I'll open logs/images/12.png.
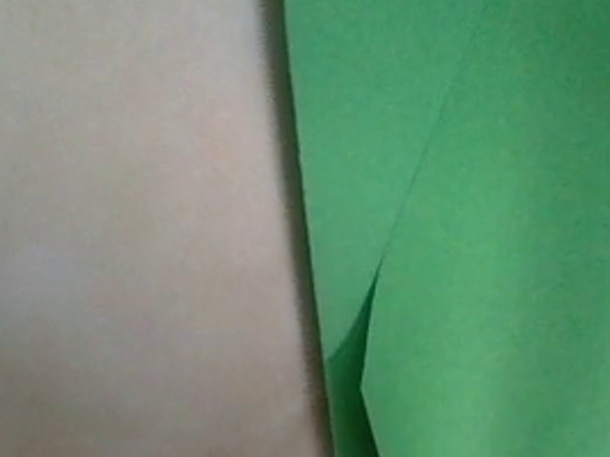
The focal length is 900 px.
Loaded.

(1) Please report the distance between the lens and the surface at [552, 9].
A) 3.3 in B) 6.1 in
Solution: A) 3.3 in
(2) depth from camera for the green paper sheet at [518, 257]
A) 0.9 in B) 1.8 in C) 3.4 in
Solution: C) 3.4 in
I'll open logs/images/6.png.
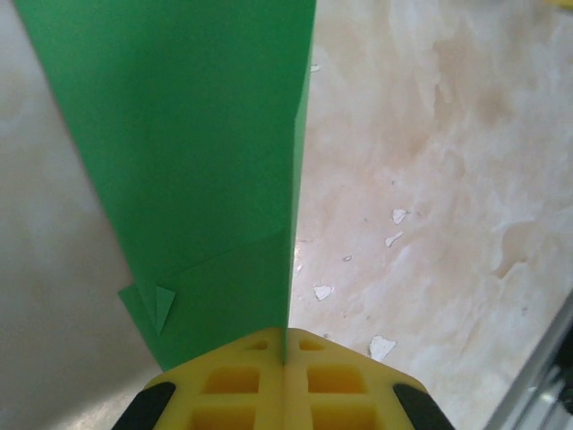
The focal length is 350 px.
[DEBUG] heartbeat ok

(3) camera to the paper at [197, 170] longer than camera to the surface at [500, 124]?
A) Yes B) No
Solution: B) No
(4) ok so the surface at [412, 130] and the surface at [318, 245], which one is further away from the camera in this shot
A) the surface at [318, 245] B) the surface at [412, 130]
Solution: B) the surface at [412, 130]
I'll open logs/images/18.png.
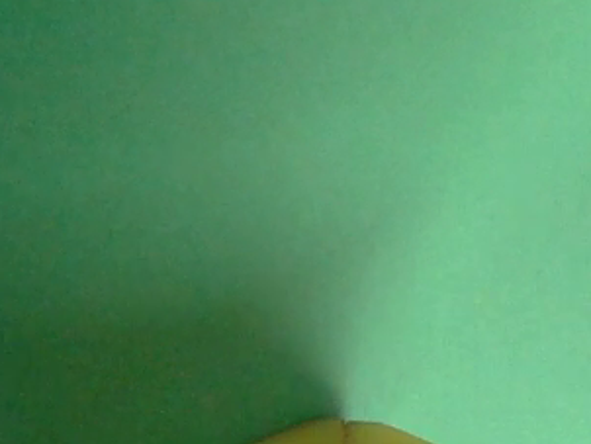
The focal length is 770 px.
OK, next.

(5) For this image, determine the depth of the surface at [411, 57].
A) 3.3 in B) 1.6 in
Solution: A) 3.3 in
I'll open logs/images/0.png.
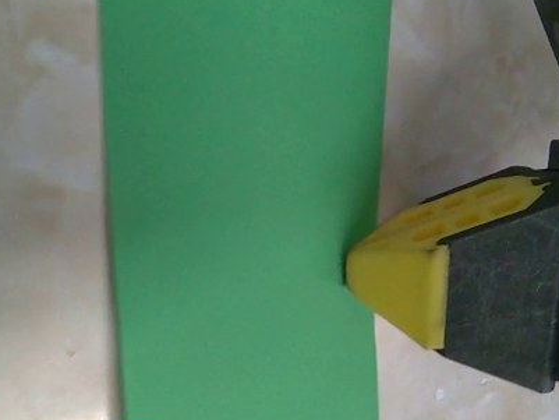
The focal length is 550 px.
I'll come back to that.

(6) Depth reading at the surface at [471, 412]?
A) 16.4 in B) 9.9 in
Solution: B) 9.9 in
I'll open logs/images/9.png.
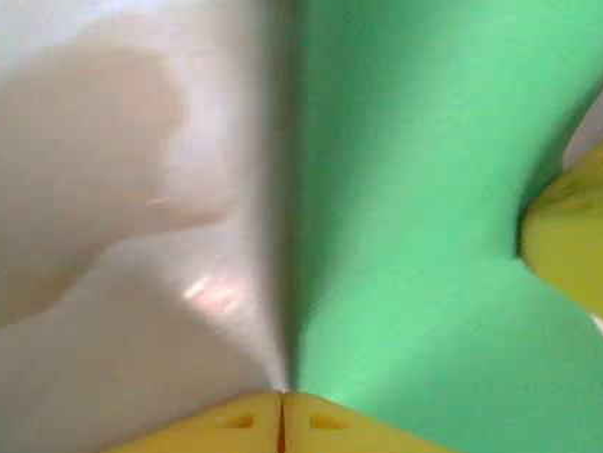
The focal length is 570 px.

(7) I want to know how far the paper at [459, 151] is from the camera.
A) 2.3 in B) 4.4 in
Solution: B) 4.4 in
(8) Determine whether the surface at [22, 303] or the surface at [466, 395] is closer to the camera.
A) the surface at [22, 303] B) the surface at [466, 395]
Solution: A) the surface at [22, 303]
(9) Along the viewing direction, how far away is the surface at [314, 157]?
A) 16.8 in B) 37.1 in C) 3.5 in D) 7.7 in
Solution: C) 3.5 in
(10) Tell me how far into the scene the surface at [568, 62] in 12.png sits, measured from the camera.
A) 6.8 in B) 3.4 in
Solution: B) 3.4 in
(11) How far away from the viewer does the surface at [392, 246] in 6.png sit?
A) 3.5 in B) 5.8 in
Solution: B) 5.8 in
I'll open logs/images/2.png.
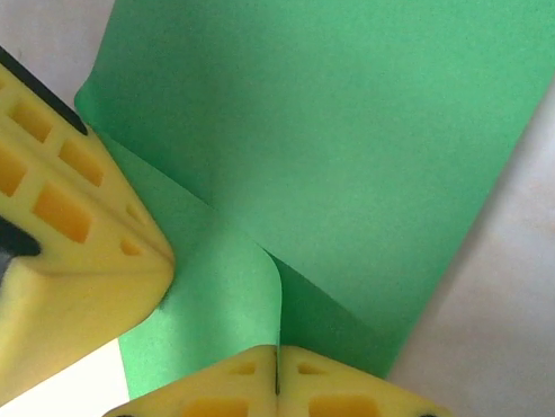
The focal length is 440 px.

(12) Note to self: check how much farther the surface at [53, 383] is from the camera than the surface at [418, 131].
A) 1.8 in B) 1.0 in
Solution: A) 1.8 in
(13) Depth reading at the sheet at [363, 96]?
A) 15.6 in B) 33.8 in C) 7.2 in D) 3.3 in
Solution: D) 3.3 in
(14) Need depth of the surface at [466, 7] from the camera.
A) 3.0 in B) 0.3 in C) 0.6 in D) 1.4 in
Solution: A) 3.0 in
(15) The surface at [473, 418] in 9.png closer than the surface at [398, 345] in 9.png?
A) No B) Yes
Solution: A) No
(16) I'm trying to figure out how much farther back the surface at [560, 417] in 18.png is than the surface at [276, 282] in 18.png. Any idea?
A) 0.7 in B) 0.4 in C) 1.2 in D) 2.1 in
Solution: D) 2.1 in
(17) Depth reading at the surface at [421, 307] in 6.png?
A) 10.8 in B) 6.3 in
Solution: B) 6.3 in
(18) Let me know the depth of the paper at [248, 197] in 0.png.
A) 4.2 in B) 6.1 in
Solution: B) 6.1 in
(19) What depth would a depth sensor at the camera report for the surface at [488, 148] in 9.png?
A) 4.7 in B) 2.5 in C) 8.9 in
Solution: A) 4.7 in
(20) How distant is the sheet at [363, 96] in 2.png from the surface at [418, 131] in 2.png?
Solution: 0.5 in
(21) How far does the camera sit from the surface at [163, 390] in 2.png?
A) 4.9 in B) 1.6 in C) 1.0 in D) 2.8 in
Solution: D) 2.8 in
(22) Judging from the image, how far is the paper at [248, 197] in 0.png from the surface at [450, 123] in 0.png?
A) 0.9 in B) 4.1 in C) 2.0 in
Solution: B) 4.1 in
